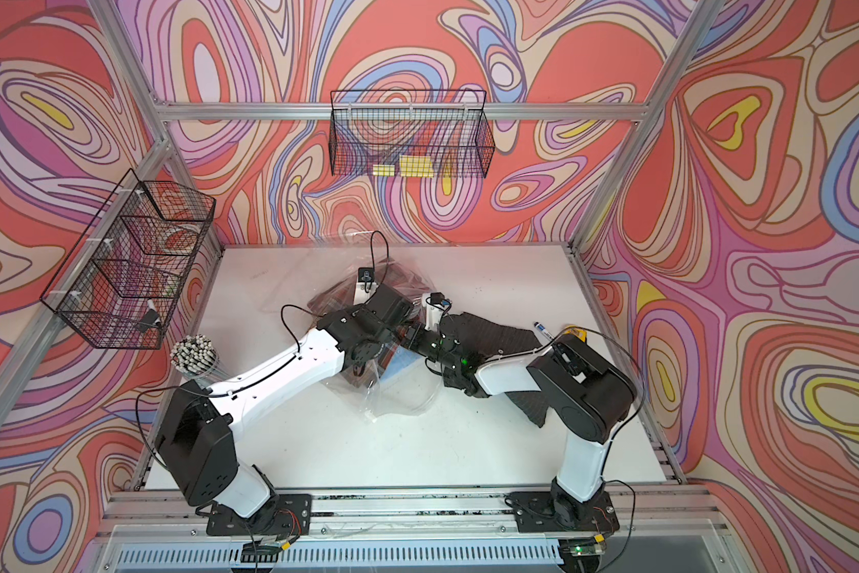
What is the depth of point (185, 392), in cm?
43.3
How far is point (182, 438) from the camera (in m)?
0.459
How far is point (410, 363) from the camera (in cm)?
94.9
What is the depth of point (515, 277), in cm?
114.7
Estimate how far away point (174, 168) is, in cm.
100.9
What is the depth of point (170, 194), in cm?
96.0
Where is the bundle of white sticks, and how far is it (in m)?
(191, 353), 0.773 m
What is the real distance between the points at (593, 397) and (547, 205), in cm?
80.6
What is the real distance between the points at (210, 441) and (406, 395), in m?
0.573
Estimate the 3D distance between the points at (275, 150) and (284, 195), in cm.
14.4
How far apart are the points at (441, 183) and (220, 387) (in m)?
0.860
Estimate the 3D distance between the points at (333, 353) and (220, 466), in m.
0.189
